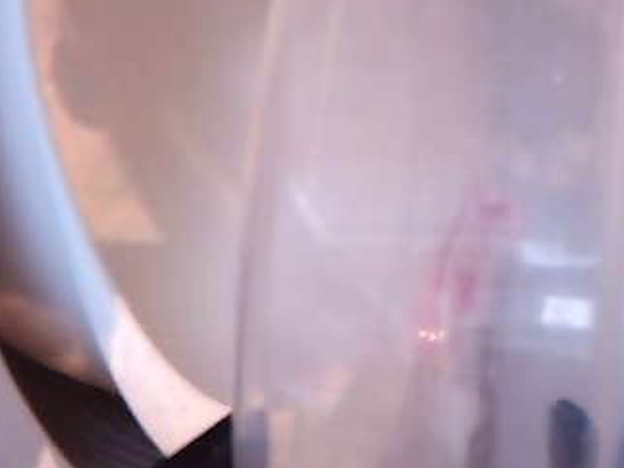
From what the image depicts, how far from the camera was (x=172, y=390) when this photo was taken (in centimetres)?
16.5

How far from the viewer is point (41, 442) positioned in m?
0.132

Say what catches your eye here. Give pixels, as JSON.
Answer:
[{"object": "lid", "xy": [511, 155]}]

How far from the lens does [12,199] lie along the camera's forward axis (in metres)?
0.141

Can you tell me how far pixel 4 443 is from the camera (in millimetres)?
125

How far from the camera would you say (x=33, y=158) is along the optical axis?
138mm

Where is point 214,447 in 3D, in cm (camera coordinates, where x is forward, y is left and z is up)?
(11.5, 1.3, -2.8)

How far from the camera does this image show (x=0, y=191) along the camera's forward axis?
0.140 meters

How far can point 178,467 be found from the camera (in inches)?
4.35

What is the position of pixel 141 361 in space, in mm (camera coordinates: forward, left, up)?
(157, 30, -23)

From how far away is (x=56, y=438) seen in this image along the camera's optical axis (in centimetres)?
14.1
